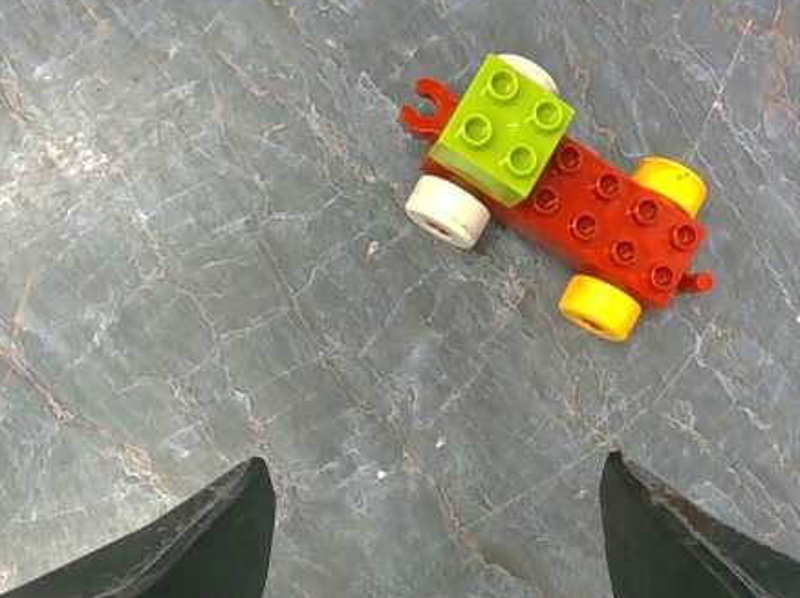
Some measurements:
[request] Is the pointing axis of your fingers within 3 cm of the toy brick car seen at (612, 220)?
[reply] Nope
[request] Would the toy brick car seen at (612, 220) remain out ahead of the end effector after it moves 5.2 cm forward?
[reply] Yep
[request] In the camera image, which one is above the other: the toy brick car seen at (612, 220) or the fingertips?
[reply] The toy brick car seen at (612, 220)
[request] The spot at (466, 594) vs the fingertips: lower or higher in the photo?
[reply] Lower
